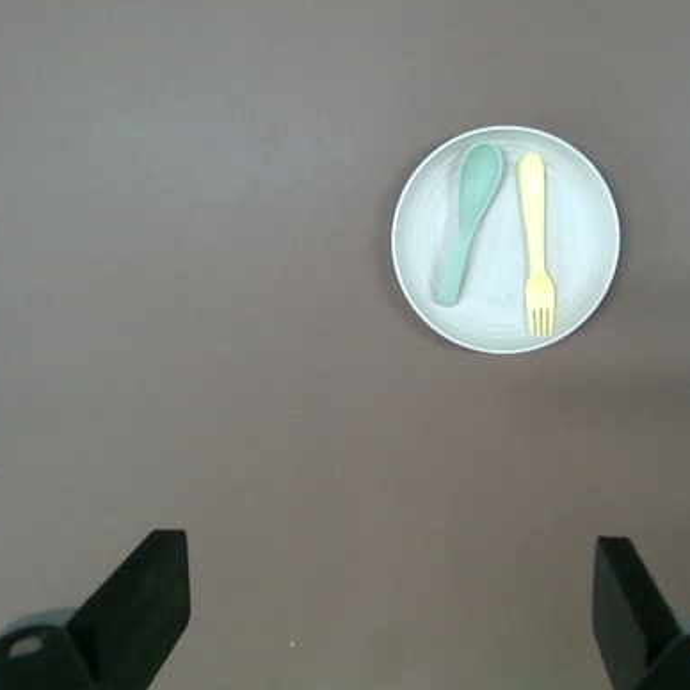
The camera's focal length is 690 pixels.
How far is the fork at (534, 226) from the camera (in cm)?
61.7
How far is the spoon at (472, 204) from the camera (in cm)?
61.4
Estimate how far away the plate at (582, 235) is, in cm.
62.0
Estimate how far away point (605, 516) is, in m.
0.661
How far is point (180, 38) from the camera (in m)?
0.611
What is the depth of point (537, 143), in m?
0.610
